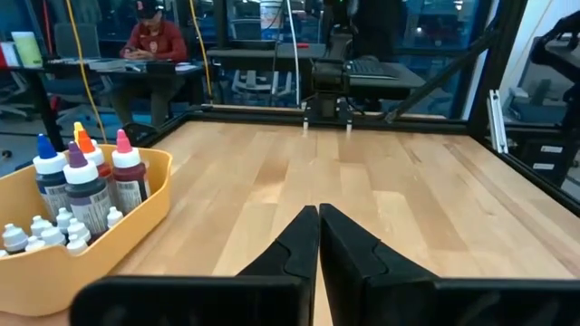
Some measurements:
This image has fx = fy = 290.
In the actual world, the bin at (136,213) is how far from the person at (155,36)? Measure in metres. Roughly is fine. Answer in a sentence. -> In the real scene, the bin at (136,213) and the person at (155,36) are separated by 2.66 m, point to point.
Compared with point (124,16), is point (196,268) closer to the camera? Yes or no? -> Yes.
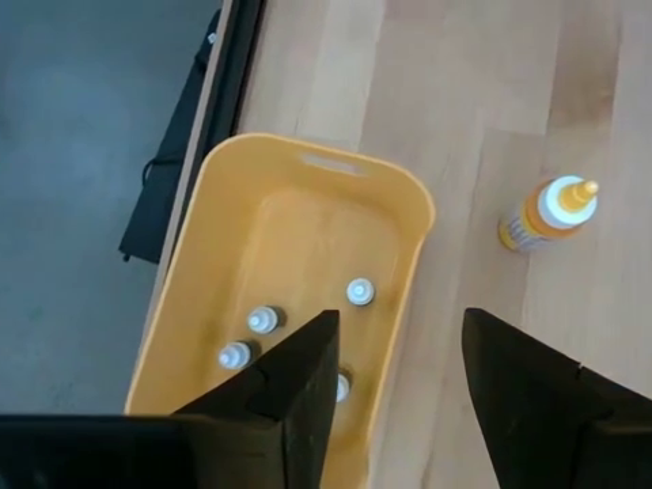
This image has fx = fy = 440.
In the actual world, point (431,154) is how far from the yellow bin at (292,204)? Measure in metres. Roughly is fine. Answer in a sentence. -> In the real scene, point (431,154) and the yellow bin at (292,204) are separated by 0.11 m, point to point.
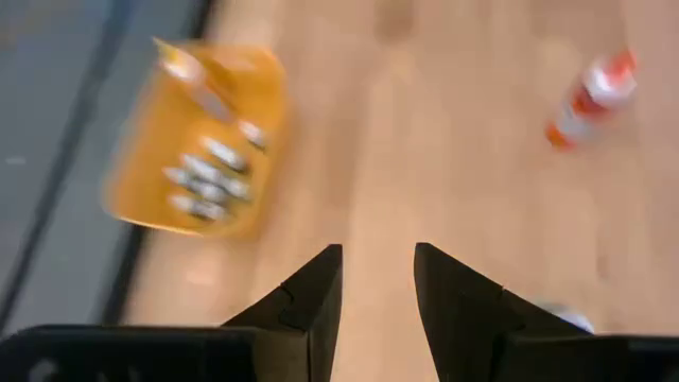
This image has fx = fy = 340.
In the actual world, point (484,197) is how far from point (192,50)? Measure in metres. Roughly is fine. Answer in a sentence. -> In the real scene, point (484,197) and point (192,50) are separated by 0.36 m, point to point.
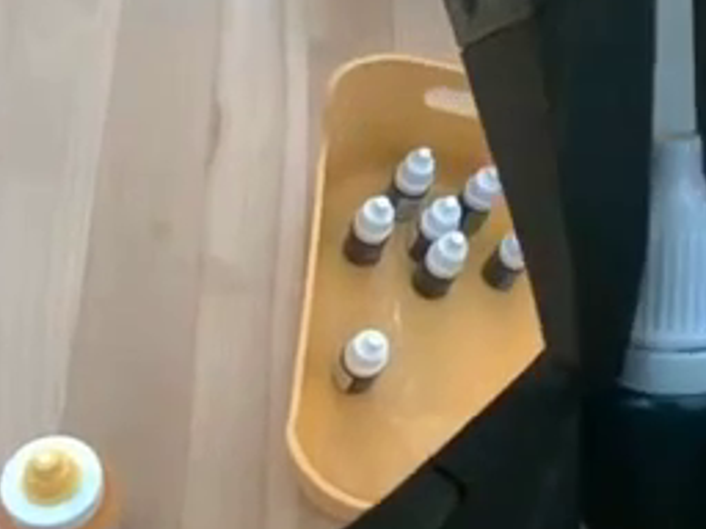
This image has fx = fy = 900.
In the actual world, point (84,387) is how far from point (517,398)? Measure in metres. Roughly is fine. Answer in a sentence. -> In the real scene, point (84,387) and point (517,398) are separated by 0.34 m, point to point.
